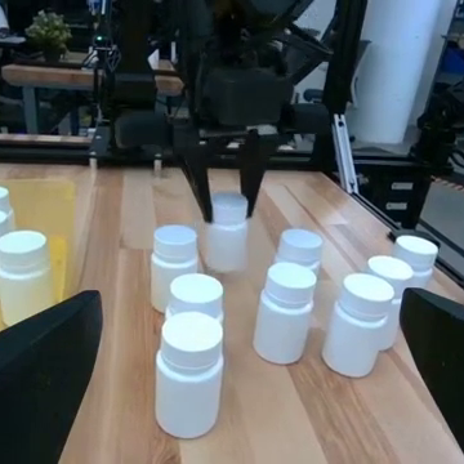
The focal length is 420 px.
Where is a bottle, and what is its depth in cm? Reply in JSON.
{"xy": [191, 352], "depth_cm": 22.6}
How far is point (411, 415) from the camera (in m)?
0.288
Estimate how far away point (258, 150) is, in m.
0.372
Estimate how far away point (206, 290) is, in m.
0.275
